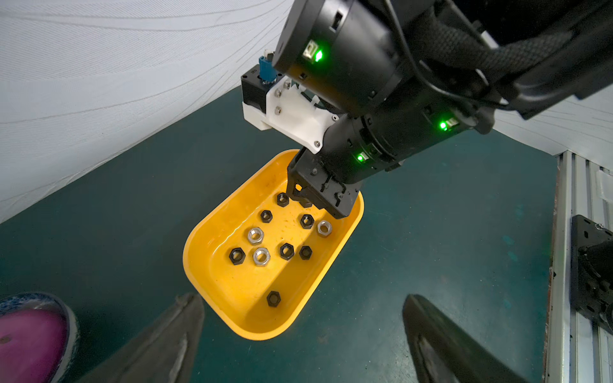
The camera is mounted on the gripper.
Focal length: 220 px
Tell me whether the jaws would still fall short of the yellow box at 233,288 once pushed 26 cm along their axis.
No.
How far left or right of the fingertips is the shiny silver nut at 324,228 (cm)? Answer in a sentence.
That's 3.6 cm to the right.
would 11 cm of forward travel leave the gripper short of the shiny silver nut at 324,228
Yes.
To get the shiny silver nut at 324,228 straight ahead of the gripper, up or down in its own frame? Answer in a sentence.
Shift down.
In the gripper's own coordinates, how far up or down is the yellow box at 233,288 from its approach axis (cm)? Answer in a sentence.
It's 16.8 cm down.
